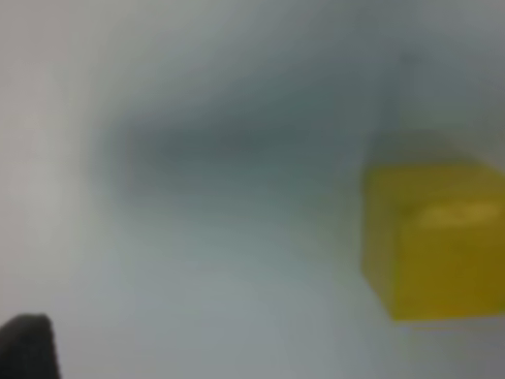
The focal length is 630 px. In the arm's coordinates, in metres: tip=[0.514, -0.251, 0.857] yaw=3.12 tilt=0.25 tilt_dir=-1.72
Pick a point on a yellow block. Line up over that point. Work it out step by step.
Yellow block: at (447, 225)
Where the gripper would land: (256, 217)
Gap right in the image ≈ 0.056 m
Gap up in the image ≈ 0.005 m
Image right, in the arm's axes = (cos(yaw), sin(yaw)) = (cos(3.12), sin(3.12)) = (-1.000, 0.022)
Image up, in the arm's axes = (-sin(yaw), cos(yaw)) = (-0.022, -1.000)
Move = gap right × image right + gap up × image up = 0.056 × (-1.000, 0.022) + 0.005 × (-0.022, -1.000) = (-0.056, -0.004) m
Target = tip + move = (0.514, -0.251) + (-0.056, -0.004) = (0.458, -0.255) m
Distance to move = √((-0.056)² + (-0.004)²) = 0.056 m
Lined up before moving (within 0.02 m)? 0.056 ≥ 0.02, so no
